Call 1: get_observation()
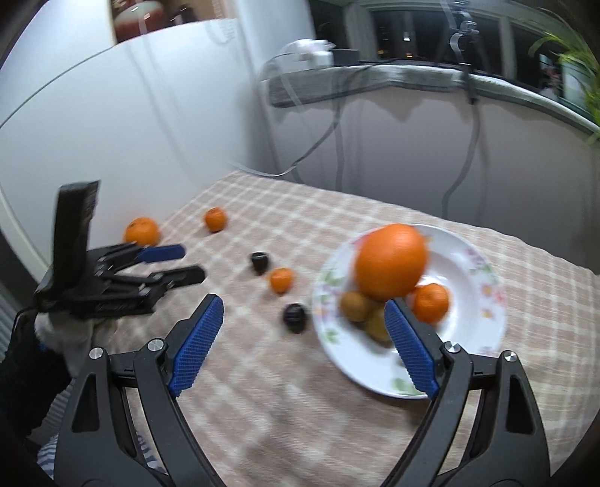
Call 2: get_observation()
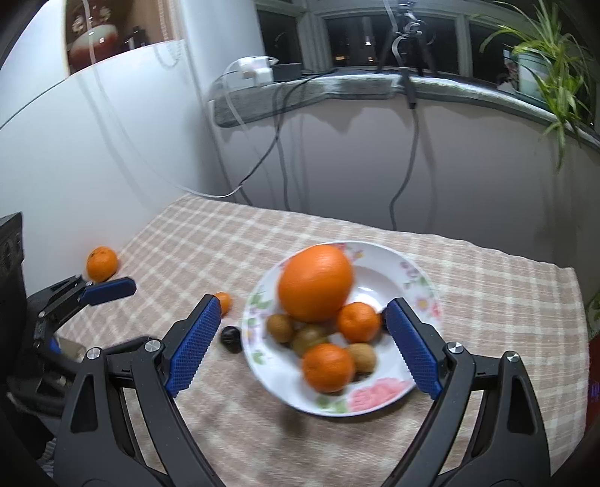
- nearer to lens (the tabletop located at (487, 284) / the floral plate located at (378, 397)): The floral plate
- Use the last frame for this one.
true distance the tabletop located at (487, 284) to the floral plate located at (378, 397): 19.1 centimeters
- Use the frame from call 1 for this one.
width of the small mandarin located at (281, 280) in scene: 2.7 centimeters
